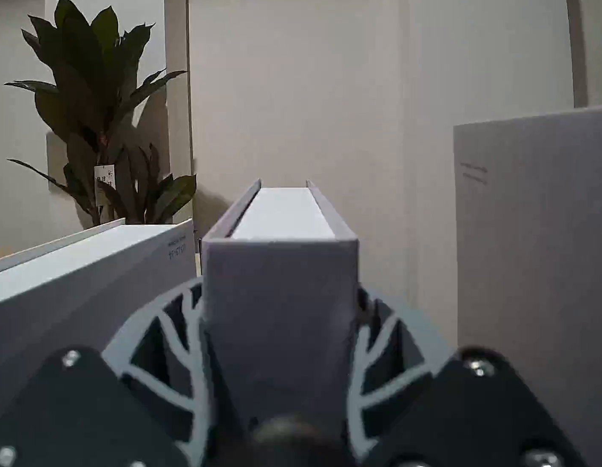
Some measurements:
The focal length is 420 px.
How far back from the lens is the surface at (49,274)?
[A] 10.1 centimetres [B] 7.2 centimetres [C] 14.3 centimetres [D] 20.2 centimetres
[C] 14.3 centimetres
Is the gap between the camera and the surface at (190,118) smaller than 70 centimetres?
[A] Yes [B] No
[B] No
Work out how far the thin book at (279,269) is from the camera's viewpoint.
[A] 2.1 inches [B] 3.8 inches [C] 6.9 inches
[B] 3.8 inches
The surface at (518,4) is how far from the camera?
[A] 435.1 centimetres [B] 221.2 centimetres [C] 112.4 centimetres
[C] 112.4 centimetres
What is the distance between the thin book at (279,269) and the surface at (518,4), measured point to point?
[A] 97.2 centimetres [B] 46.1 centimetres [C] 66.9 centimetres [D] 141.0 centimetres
[D] 141.0 centimetres
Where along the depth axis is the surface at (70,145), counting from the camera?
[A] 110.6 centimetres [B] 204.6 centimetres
[A] 110.6 centimetres
